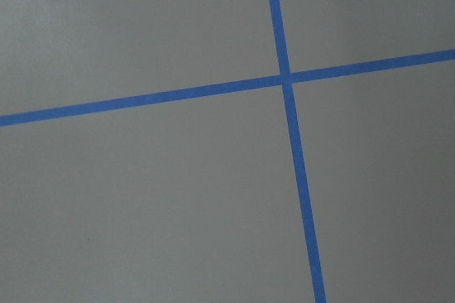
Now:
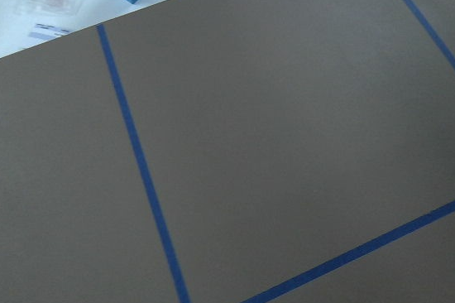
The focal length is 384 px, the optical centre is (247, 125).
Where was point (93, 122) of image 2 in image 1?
out of view
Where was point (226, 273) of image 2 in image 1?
[323, 37]
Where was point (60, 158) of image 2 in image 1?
out of view
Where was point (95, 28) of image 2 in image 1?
out of view
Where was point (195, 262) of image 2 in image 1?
[294, 18]
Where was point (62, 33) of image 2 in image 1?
out of view
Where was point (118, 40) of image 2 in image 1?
out of view
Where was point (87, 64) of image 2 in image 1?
out of view
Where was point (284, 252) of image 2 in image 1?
[389, 33]
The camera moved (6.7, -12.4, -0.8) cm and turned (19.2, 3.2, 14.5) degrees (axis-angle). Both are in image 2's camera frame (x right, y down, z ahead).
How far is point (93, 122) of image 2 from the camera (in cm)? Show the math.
In image 1: out of view, so can't triangulate
Estimated depth ~ 46.2 cm
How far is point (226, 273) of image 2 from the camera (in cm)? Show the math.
In image 1: (323, 37)
Lens distortion: small
With the camera's turn undone = (323, 37) rotated by (-19.2, -3.2, -14.5) degrees = (292, 153)
Parallax in y = 153 - 273 = -120 px
Pixels from centre = 153 - 125 = 28 px
Depth = (focal length * move down - pixels from centre * move ahead) / parallax = (384 * (-12.4) - 28 * (-0.8)) / (-120) = (-4761.6 - (-22.4)) / (-120) = -4739.2 / (-120) = 39.5 cm
